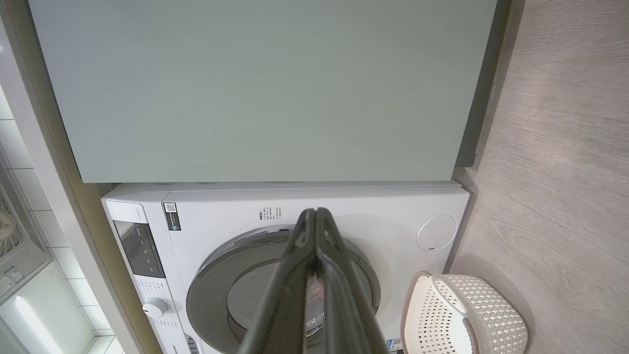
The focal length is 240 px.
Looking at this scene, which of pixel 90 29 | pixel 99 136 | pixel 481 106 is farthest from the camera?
pixel 481 106

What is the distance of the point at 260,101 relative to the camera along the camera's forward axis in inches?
18.06

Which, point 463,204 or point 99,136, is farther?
point 463,204

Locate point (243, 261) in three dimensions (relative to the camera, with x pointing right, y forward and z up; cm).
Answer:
(-16.5, 55.4, -14.6)

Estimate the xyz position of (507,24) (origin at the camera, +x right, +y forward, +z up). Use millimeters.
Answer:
(433, 514, 389)

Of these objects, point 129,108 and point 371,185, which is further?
point 371,185

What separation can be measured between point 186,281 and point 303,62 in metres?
0.564

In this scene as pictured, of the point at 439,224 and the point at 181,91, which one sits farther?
the point at 439,224

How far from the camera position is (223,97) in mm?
446

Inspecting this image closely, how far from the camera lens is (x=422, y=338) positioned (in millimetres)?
710

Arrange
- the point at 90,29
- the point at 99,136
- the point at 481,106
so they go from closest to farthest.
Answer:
the point at 90,29 < the point at 99,136 < the point at 481,106

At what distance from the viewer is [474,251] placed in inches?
25.05

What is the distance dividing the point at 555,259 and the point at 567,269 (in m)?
0.026

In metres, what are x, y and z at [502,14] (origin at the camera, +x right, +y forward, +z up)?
(0.383, 0.467, 0.377)

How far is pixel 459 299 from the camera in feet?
1.627

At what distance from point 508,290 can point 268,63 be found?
701 mm

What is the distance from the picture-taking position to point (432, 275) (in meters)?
0.560

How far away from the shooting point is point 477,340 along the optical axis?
433 millimetres

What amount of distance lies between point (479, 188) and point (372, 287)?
0.379 metres

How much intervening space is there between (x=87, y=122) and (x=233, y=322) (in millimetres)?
580

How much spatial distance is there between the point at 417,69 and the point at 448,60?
68 mm

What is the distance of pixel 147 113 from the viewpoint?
0.435 metres

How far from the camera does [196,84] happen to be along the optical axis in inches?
16.96
